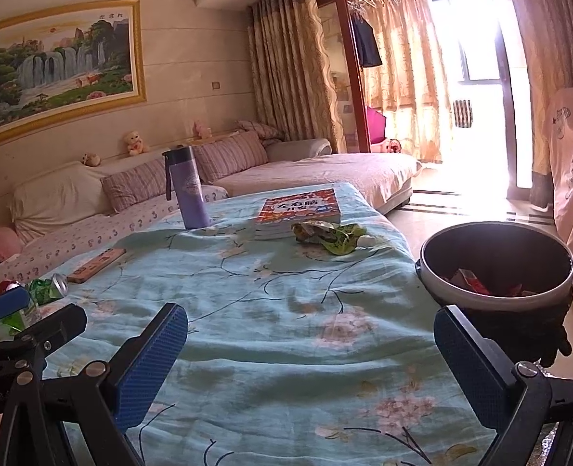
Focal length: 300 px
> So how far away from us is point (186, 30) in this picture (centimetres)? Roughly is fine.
It's about 235cm away.
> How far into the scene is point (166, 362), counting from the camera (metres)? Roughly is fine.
Estimated at 0.09m.
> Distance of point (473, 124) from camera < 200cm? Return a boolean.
False
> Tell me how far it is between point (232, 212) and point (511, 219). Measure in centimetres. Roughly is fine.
~171cm
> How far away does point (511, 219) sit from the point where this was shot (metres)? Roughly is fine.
Somewhere near 1.48m.
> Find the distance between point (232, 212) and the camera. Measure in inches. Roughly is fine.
Point (232, 212) sits about 30in away.
